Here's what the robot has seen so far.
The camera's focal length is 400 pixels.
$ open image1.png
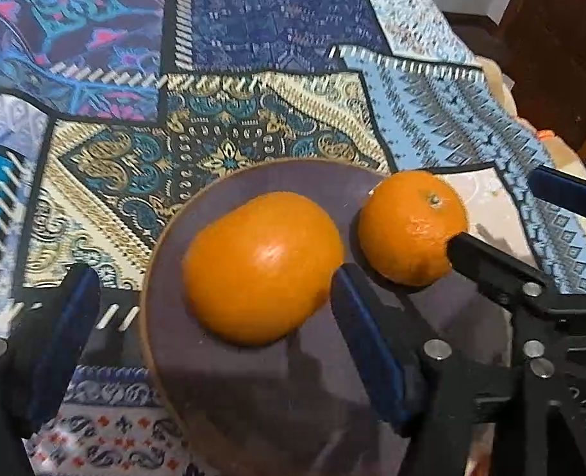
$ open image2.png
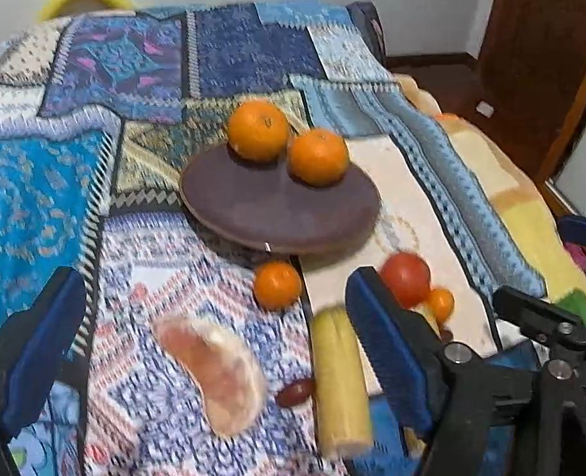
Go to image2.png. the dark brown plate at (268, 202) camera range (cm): 38.0
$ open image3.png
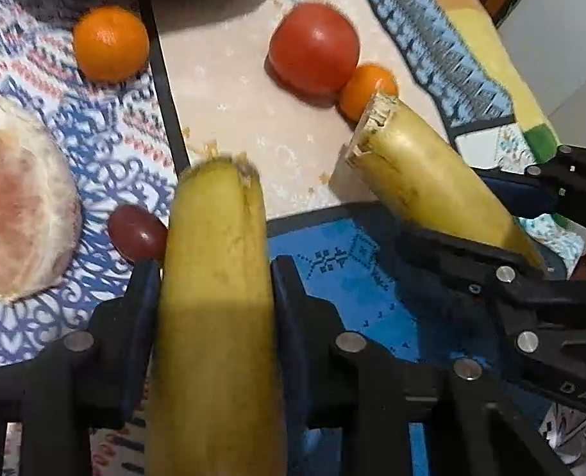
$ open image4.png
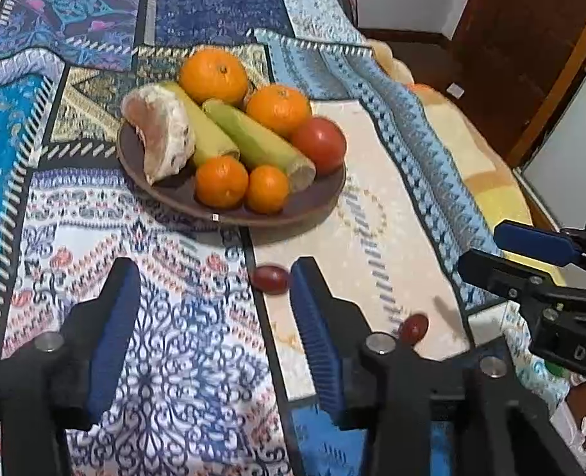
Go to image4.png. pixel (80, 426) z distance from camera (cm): 6.6
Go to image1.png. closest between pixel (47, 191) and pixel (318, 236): pixel (318, 236)
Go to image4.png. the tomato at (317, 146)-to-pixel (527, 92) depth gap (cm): 134.2
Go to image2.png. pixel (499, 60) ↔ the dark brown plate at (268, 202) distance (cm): 212.3
